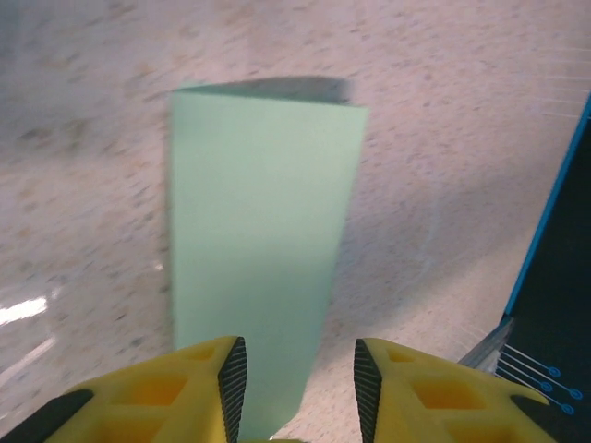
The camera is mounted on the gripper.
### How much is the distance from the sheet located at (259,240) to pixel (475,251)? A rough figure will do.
Estimated: 0.31 metres.

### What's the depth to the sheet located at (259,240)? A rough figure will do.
I'd say 0.18 metres.

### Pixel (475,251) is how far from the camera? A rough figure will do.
Its depth is about 0.40 metres.

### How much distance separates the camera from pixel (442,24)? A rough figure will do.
Maybe 0.21 metres.

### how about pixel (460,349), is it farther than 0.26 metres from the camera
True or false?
true

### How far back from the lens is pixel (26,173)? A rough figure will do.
About 0.11 metres from the camera.

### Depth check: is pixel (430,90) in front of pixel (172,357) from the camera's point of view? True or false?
false

